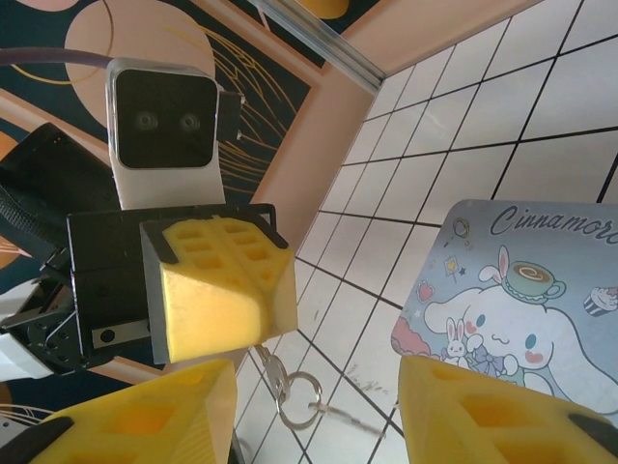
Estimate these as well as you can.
Quick sanity check: the spot at pixel (383, 310) more than 0.3 m out from the camera?
yes
Assess if the spot at pixel (448, 226) is at a larger distance from the camera than the spot at pixel (226, 403).
yes
What's the distance from my viewpoint to the spot at pixel (565, 190)? Use a full sentence.
The scene depth at the spot at pixel (565, 190) is 0.309 m.
Looking at this photo, would you say the spot at pixel (29, 294) is nearer to the camera than the spot at pixel (156, 259)?
no
Distance from the spot at pixel (448, 226) to the spot at pixel (383, 310)? Use a full sentence.
In the real scene, the spot at pixel (383, 310) and the spot at pixel (448, 226) are separated by 0.172 m, point to point.
How far back from the lens is the spot at pixel (413, 359)? Use a full sentence.
The z-distance from the camera to the spot at pixel (413, 359) is 0.086 m.
So how far is the spot at pixel (565, 190) from the spot at pixel (226, 403)? Use a full sentence.
Measured point to point, the spot at pixel (565, 190) and the spot at pixel (226, 403) are 0.329 m apart.
